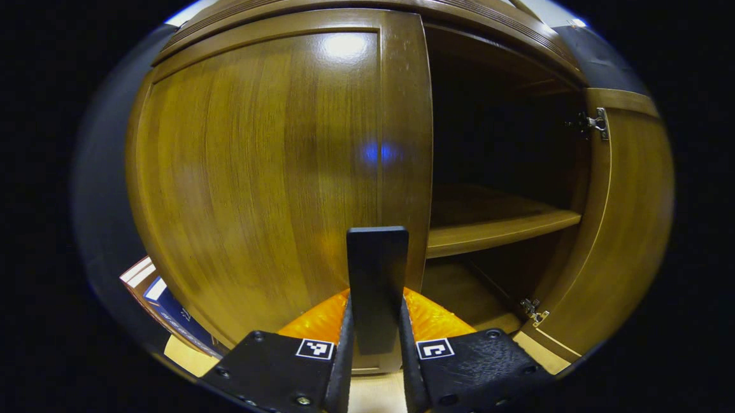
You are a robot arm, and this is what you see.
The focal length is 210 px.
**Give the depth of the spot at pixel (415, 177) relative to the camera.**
~12.1 cm.

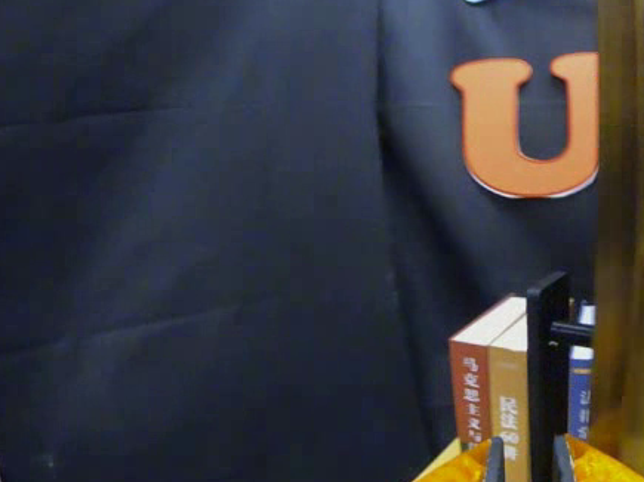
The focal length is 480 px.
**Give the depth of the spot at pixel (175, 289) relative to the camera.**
~72.7 cm.

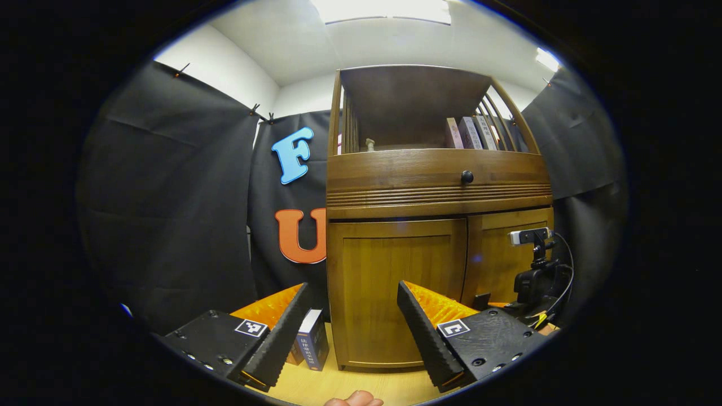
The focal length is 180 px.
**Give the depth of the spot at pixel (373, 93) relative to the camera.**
~59.0 cm.

